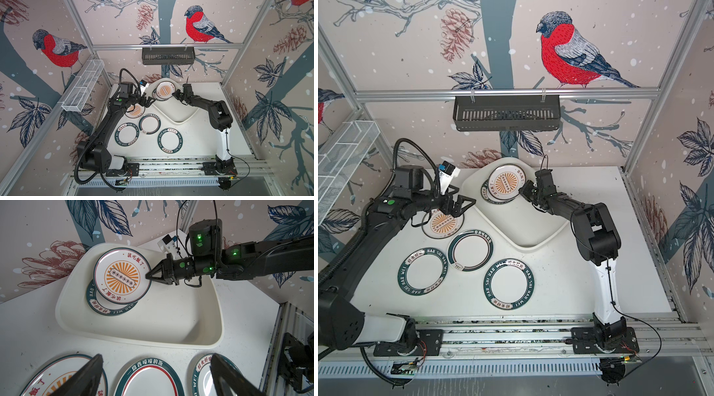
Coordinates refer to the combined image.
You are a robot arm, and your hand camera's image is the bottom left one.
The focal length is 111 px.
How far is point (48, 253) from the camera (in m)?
0.352
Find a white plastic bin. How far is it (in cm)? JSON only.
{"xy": [136, 340], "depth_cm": 26.0}
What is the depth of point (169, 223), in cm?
67.1
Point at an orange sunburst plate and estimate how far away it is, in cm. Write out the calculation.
Pixel: (121, 276)
Edges: (121, 248), (123, 304)
Size in pixels = sqrt((123 - 121)**2 + (304 - 248)**2) = 56 px
Actual size ~ 19.0 cm
Depth = focal length * actual size / size in pixels = 111 * 19.0 / 56 = 37.7 cm
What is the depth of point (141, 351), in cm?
33.6
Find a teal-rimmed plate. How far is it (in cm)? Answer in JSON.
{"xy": [108, 308], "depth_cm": 36.3}
